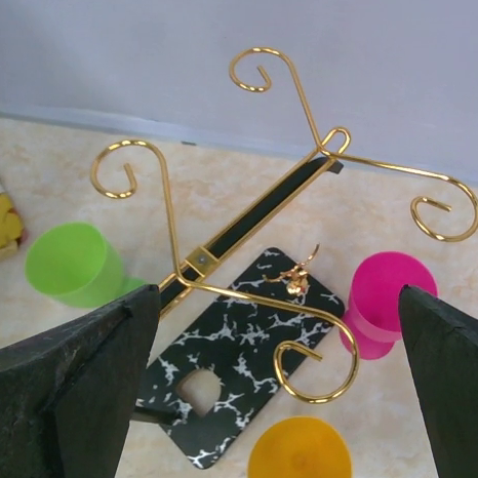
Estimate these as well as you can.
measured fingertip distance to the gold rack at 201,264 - 5.5 inches
